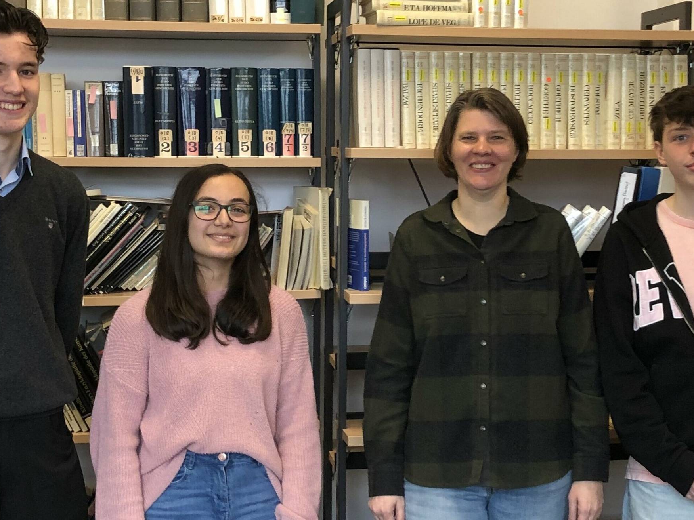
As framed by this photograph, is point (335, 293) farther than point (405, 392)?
Yes

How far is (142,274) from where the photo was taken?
95.7 inches

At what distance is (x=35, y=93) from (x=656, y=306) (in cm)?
132

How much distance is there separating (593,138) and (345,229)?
768 millimetres

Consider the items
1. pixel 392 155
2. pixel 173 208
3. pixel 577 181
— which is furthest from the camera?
pixel 577 181

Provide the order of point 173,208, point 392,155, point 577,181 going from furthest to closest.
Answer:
point 577,181 → point 392,155 → point 173,208

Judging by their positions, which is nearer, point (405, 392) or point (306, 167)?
point (405, 392)

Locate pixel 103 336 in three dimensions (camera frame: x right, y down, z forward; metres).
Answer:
(-0.70, 0.22, 2.39)

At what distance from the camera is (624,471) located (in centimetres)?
293

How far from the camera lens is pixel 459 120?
1784mm

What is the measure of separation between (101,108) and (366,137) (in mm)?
767

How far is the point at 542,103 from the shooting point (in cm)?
240

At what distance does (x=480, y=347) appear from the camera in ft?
5.62

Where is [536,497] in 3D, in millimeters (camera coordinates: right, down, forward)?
(386, 483, 1700)

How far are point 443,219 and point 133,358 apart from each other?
697 millimetres

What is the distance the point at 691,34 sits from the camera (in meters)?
2.36

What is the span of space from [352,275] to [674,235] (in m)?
0.93

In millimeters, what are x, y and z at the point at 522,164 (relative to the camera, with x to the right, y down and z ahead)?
(387, -212, 1847)

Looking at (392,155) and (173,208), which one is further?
(392,155)

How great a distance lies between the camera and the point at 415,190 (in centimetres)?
278

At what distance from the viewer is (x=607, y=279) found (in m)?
1.79

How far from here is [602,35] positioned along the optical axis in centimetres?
232

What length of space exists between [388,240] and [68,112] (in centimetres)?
109
